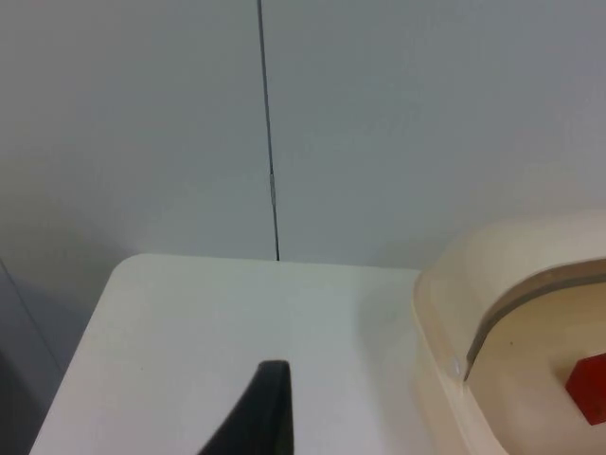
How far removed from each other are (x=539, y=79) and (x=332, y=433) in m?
0.404

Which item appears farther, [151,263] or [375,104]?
[151,263]

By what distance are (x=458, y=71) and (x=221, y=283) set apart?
15.08 inches

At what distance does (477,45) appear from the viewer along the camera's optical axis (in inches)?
21.66

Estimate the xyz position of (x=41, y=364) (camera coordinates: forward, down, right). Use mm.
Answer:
(1005, 217, -455)

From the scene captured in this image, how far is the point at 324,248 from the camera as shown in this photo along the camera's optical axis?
0.752 metres

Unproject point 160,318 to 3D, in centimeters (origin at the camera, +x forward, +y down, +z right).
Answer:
(70.2, 9.7, -17.6)

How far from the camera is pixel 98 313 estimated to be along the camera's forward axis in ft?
2.329

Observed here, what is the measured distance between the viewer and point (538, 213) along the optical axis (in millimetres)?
683

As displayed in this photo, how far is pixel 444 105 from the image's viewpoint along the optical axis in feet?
1.956

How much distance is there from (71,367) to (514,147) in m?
0.539

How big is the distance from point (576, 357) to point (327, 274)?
30.6 centimetres

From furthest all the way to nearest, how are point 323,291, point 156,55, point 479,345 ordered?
point 323,291 > point 156,55 > point 479,345

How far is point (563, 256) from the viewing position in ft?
1.357

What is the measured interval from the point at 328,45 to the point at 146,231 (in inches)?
13.78

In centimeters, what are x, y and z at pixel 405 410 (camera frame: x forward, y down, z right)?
(60.7, 18.0, 10.3)

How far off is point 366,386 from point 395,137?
0.885 ft

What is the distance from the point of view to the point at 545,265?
411mm

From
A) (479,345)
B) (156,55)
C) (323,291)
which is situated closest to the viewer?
(479,345)

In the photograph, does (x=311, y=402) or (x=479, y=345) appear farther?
(x=311, y=402)

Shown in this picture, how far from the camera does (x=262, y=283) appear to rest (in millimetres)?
746

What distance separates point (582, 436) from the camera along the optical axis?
1.937 ft
